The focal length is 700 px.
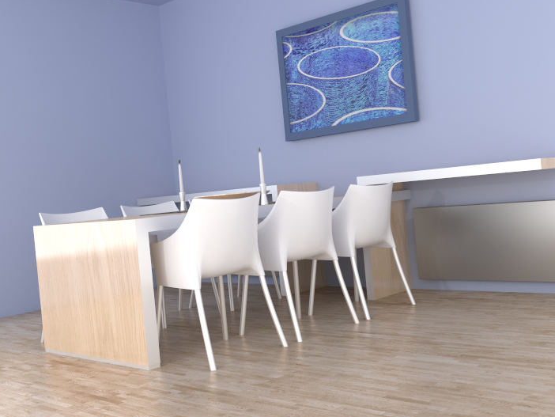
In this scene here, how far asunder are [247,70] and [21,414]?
3889mm

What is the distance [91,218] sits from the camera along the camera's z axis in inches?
181

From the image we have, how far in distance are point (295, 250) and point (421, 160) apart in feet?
5.11

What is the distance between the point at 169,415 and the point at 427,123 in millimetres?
3002

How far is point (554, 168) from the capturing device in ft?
14.0

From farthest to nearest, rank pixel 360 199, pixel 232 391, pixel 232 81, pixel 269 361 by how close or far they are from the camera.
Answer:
pixel 232 81
pixel 360 199
pixel 269 361
pixel 232 391

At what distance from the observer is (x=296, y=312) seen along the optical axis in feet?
14.1

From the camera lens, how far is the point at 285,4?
5703mm

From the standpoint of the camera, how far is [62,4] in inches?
241

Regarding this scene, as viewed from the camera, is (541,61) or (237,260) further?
(541,61)

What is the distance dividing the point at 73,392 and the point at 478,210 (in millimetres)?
2761

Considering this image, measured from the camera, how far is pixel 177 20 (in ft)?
21.9

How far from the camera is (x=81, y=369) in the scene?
3506mm

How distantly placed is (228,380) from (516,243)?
2.25 meters

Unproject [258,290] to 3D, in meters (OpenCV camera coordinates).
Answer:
(-0.16, 0.67, 5.79)

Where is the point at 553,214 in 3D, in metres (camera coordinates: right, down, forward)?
(1.68, 0.04, 4.21)

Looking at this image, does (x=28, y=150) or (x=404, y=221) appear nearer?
(x=404, y=221)

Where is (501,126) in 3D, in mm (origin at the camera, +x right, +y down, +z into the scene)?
(1450, -527, 4480)

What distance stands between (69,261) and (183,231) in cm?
81

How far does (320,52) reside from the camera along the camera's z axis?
5.40 m

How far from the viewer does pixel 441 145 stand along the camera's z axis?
4.80 meters

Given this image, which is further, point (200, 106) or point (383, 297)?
point (200, 106)

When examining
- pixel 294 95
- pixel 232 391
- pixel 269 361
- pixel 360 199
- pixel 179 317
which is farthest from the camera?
pixel 294 95
